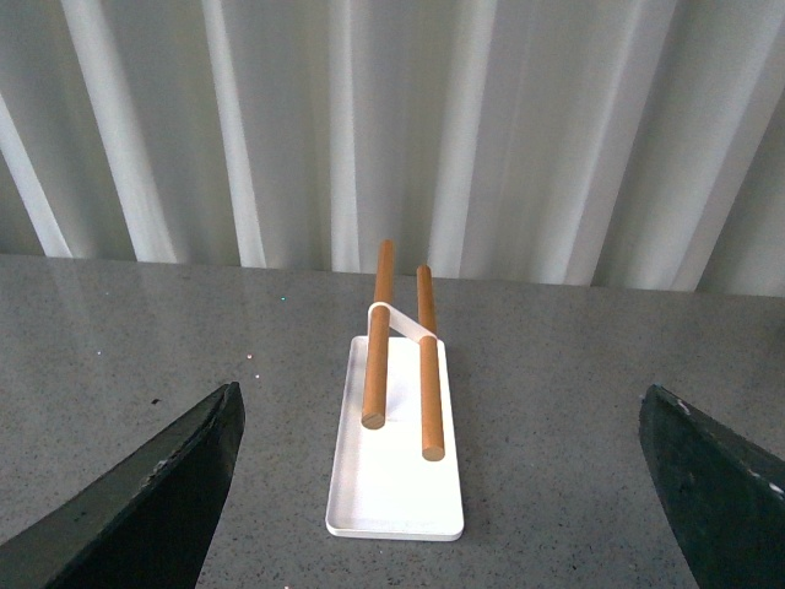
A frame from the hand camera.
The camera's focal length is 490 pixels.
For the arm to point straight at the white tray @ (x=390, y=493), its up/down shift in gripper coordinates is 26cm down.
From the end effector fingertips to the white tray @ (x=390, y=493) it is 32cm.
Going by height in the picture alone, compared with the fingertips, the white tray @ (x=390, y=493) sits lower.
